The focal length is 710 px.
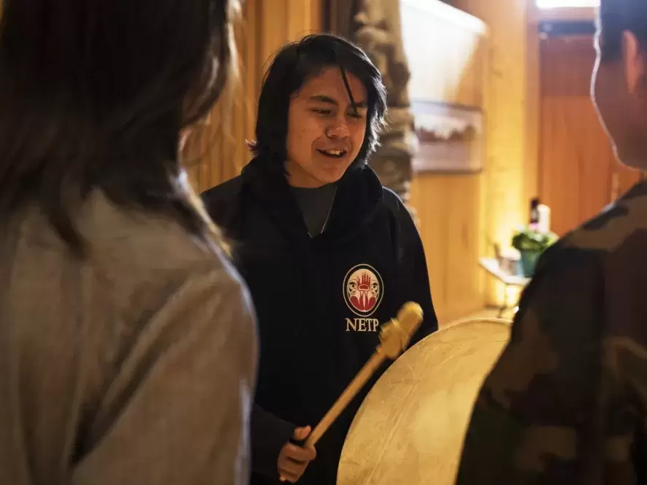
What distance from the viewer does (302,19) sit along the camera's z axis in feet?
6.67

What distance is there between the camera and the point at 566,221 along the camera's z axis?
14.3ft

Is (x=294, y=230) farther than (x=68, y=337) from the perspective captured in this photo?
Yes

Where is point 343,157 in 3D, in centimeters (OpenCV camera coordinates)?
(4, -15, 125)

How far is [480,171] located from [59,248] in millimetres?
3143

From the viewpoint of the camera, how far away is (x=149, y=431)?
1.61 feet

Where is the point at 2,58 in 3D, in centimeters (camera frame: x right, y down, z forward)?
(-26, -15, 57)

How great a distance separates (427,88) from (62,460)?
2583 millimetres

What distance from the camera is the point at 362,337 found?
121 centimetres

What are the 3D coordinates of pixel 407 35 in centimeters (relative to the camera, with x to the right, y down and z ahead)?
(31, -76, 261)

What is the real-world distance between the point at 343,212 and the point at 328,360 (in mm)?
258

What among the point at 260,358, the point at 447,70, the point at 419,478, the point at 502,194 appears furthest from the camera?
the point at 502,194

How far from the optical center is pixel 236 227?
4.00 ft

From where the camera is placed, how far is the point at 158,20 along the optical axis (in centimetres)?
54

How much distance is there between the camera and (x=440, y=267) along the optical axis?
309 cm

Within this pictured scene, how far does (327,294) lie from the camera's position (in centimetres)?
120

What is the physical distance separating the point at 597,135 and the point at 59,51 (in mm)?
4233

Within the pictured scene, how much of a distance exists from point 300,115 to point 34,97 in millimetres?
736

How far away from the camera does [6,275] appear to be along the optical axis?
20.0 inches

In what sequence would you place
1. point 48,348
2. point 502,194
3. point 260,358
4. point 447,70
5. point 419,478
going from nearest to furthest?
1. point 48,348
2. point 419,478
3. point 260,358
4. point 447,70
5. point 502,194

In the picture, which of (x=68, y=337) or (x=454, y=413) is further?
(x=454, y=413)

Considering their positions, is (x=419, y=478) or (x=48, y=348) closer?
(x=48, y=348)

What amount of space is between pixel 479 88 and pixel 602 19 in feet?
9.77
